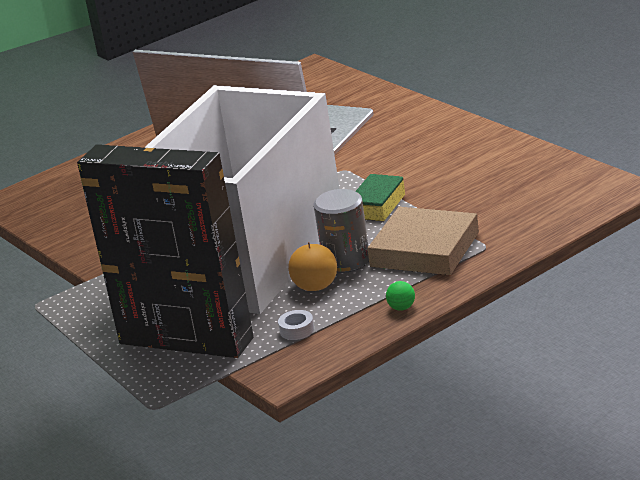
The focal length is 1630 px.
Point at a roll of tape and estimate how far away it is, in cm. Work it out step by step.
Pixel: (292, 327)
Edge pixels: (278, 325), (313, 325)
Size in pixels = 313 - 278 = 35 px
Actual size: about 5.1 cm
Distance = focal length * actual size / size in pixels = 1630 * 5.1 / 35 = 237.5 cm
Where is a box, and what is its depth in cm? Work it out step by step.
Pixel: (423, 240)
Edge pixels: (376, 236), (470, 244)
Size in pixels = sqrt((470 - 376)^2 + (244 - 236)^2) = 94 px
Actual size: about 14.4 cm
Distance = focal length * actual size / size in pixels = 1630 * 14.4 / 94 = 249.7 cm
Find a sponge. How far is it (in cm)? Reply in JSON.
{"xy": [380, 195], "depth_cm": 260.9}
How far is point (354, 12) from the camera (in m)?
5.31
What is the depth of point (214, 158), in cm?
219.6
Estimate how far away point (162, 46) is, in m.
5.28
